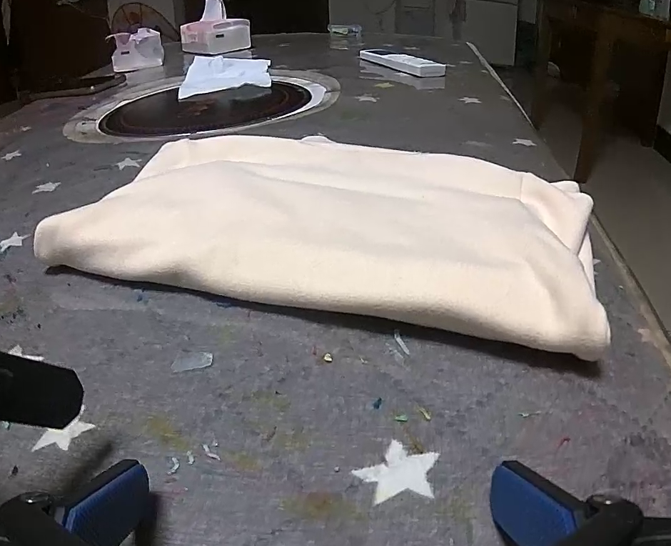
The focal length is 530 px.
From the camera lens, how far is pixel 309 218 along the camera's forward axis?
25.4 centimetres

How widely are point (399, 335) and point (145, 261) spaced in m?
0.122

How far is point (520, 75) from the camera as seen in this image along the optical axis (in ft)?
13.357

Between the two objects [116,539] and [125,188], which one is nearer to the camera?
[116,539]

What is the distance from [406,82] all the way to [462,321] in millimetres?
494

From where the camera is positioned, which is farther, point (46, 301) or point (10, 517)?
point (46, 301)

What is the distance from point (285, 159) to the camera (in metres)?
0.331

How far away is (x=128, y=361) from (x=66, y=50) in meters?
4.105

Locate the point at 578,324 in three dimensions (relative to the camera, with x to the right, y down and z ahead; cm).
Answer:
(9.2, 1.8, 18.6)

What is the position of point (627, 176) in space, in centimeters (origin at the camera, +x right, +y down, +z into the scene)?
(139.5, -49.6, 225.3)

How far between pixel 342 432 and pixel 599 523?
10.8 centimetres

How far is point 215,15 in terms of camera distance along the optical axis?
2.845 ft

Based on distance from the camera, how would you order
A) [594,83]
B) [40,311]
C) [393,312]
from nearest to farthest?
[393,312], [40,311], [594,83]

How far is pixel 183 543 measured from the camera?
0.136 meters

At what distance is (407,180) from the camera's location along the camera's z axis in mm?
305

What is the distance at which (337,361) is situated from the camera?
0.204m

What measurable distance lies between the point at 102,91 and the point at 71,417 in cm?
68.0

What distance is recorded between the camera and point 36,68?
10.907 ft

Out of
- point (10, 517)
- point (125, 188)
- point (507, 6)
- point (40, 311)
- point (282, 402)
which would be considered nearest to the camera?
point (10, 517)

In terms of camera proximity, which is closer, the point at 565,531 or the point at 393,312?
the point at 565,531

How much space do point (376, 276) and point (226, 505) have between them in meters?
0.107

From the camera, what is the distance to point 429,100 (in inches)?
21.67

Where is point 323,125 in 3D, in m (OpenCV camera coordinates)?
(-0.010, -0.132, 0.461)
